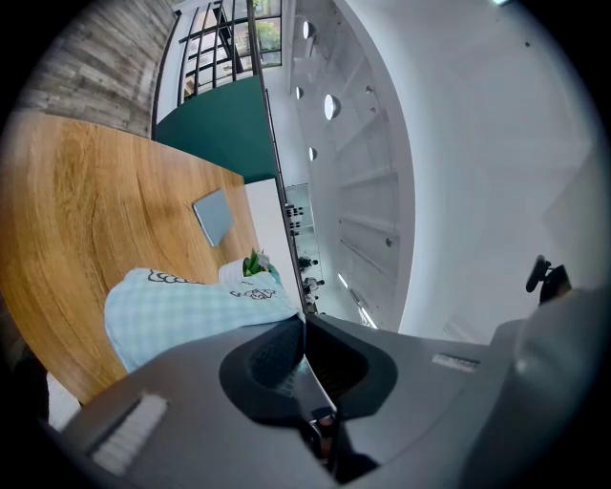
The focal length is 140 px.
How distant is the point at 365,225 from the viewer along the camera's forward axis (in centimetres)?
401.9

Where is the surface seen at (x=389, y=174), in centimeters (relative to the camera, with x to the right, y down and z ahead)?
(179.9, -143.3, 262.5)

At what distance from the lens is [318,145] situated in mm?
4723

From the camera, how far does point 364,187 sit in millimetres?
3753

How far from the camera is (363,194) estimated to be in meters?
3.863

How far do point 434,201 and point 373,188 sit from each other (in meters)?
2.449

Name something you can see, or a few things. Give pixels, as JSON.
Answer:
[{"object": "checked cloth", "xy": [182, 310]}]

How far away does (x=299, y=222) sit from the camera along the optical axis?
650.5 centimetres

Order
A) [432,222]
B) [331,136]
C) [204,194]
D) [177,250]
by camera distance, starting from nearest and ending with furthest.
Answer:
[177,250] < [204,194] < [432,222] < [331,136]

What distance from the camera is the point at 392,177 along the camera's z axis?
2572 mm

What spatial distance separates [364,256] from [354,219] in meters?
1.263

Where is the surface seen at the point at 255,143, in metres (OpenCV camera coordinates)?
(-0.303, -0.605, 0.762)

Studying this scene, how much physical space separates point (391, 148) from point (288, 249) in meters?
2.992

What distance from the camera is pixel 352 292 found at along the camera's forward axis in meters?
5.219

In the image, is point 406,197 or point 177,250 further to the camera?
point 406,197

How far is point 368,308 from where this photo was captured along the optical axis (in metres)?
4.303

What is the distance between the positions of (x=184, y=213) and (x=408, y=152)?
161.2 centimetres

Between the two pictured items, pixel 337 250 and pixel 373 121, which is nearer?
pixel 373 121
